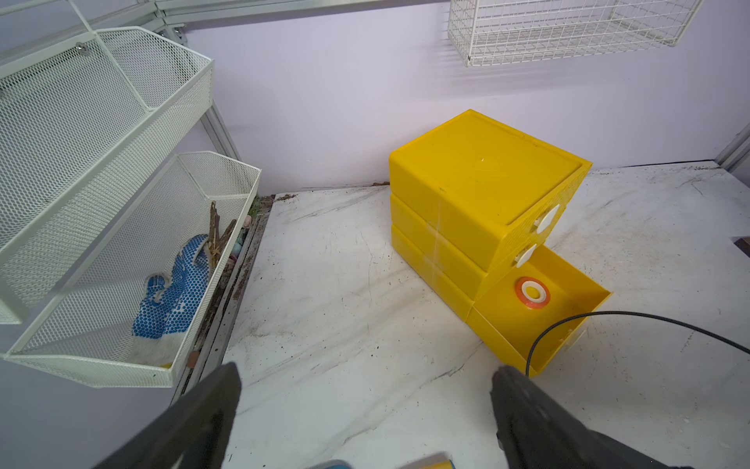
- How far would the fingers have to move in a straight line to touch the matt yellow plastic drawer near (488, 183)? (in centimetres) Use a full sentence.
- The gap between the jaw tips and the matt yellow plastic drawer near (488, 183) is about 31.3 cm.
